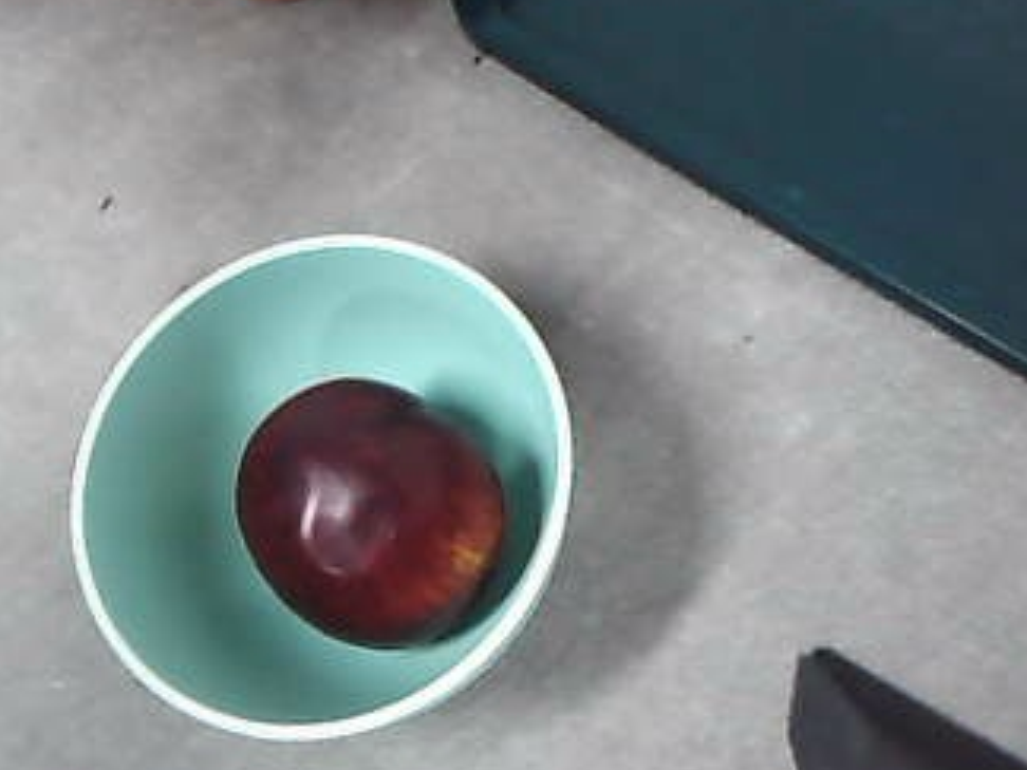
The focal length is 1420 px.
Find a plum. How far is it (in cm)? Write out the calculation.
Location: (375, 508)
Endpoints: (251, 438), (481, 591)
Span in pixels = √((481 - 251)² + (591 - 438)²) = 276 px
Physical span ≈ 6.4 cm
Depth = focal length · physical span / span in pixels = 1420 · 6.4 / 276 = 32.9 cm
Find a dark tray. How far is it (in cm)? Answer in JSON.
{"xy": [930, 17], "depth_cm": 37.8}
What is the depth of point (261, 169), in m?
0.433
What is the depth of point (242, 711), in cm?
31.5
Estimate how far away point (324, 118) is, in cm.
43.3
